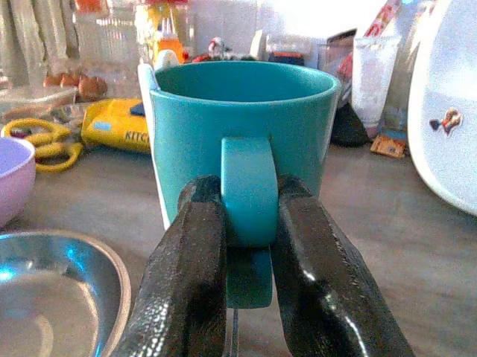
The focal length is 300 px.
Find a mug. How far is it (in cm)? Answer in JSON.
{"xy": [246, 123], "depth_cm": 9.2}
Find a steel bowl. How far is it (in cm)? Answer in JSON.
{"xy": [65, 286], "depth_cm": 18.4}
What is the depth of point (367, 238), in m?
0.26
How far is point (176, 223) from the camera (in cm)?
7.1
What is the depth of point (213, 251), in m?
0.06
